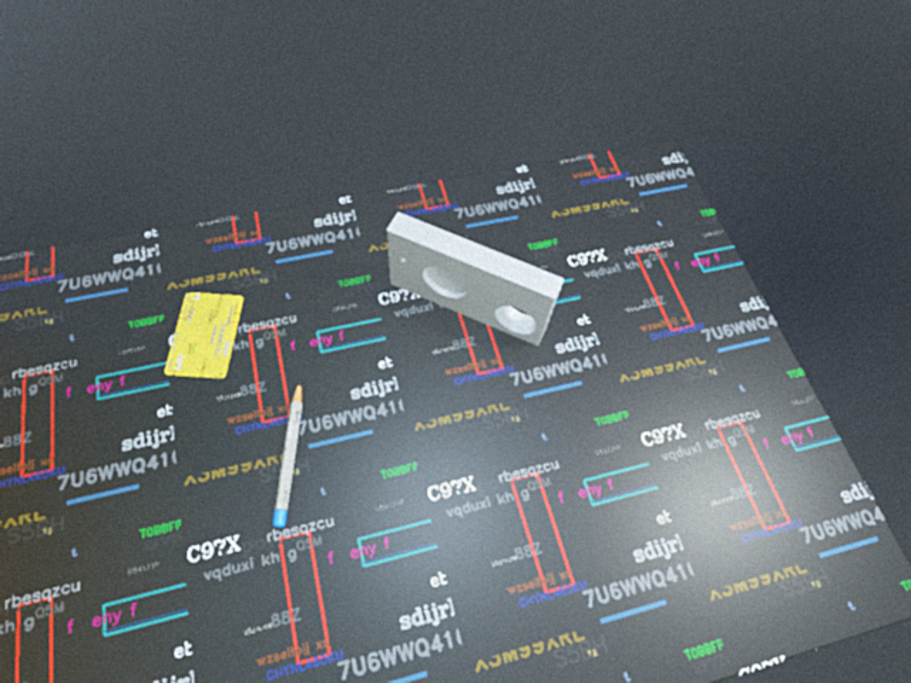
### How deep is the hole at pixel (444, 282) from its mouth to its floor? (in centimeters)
Around 0.6 centimeters.

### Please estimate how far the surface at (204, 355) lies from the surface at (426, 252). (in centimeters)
Around 22.5 centimeters.

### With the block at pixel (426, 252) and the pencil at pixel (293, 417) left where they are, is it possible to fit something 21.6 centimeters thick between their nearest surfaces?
Nope.

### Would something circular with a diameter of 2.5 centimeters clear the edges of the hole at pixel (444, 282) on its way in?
Yep.

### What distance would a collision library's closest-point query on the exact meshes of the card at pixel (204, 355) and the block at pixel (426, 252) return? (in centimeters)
Around 14.2 centimeters.

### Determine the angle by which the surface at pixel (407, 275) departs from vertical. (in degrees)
Around 0°.

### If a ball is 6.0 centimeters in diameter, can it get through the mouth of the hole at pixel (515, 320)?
Nope.

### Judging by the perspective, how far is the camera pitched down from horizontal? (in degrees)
Around 62°.

